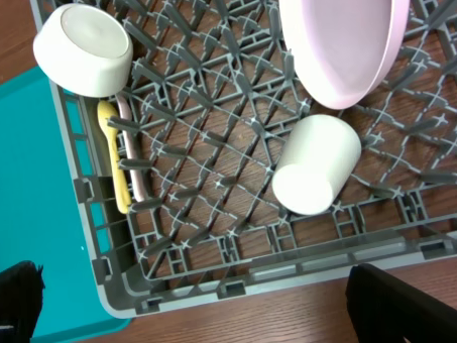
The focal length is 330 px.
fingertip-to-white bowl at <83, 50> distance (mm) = 328
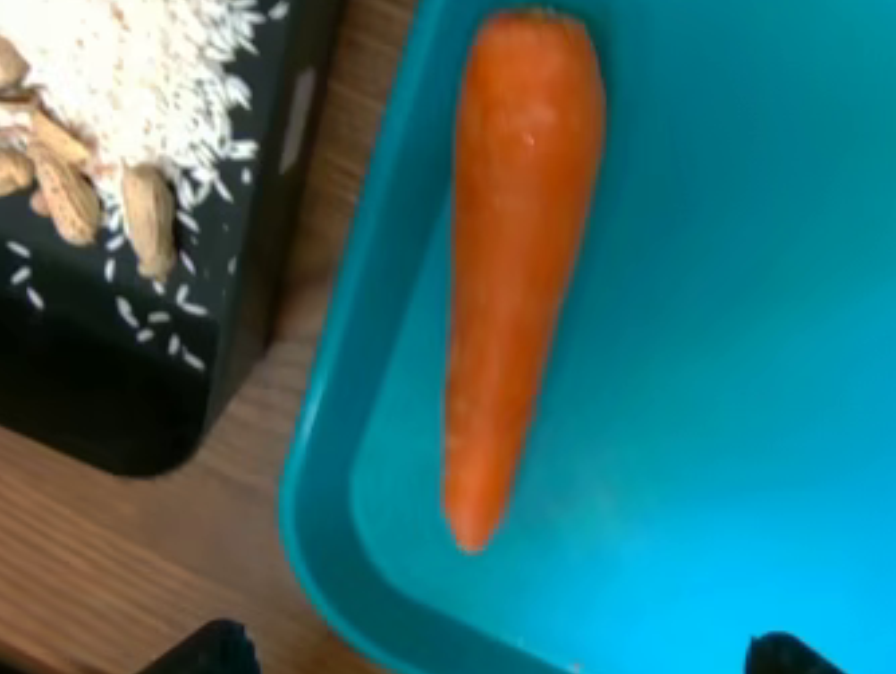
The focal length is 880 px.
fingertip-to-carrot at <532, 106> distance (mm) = 110
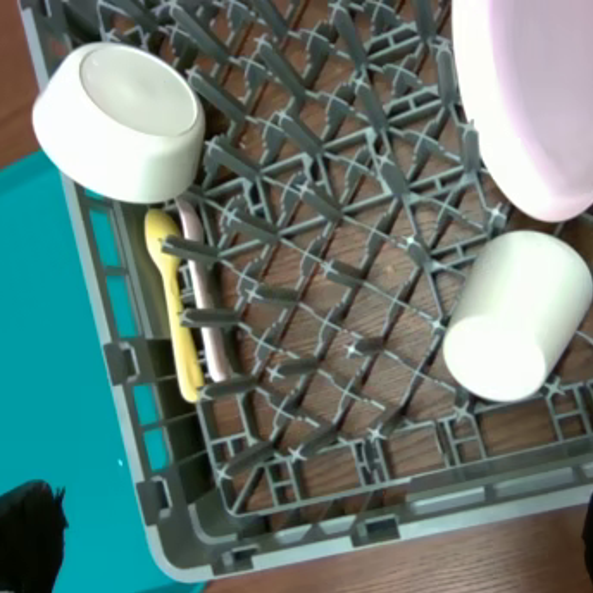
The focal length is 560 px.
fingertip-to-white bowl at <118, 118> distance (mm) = 333
